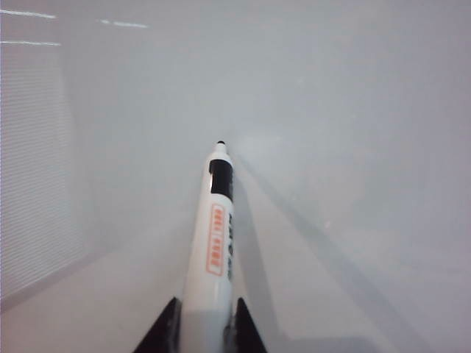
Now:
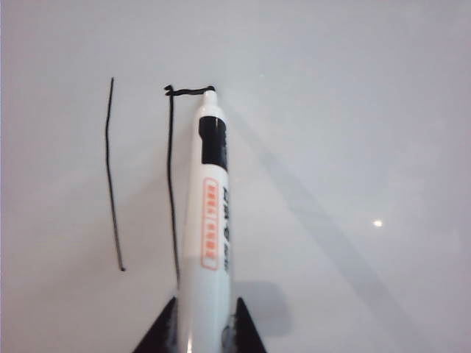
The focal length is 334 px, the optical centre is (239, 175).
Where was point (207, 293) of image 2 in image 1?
moved
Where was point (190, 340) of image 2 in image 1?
moved
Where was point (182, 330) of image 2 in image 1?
moved
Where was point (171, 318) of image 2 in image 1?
on the gripper
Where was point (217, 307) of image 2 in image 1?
moved
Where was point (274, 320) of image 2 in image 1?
out of view
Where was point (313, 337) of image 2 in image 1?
out of view
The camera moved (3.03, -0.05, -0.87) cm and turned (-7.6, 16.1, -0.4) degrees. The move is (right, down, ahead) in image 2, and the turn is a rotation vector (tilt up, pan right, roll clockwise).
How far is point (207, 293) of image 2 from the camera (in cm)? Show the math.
Match in image 1: it moved, so can't triangulate
Depth ≈ 9.0 cm
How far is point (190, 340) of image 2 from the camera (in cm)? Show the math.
Match in image 1: it moved, so can't triangulate
Depth ≈ 8.2 cm
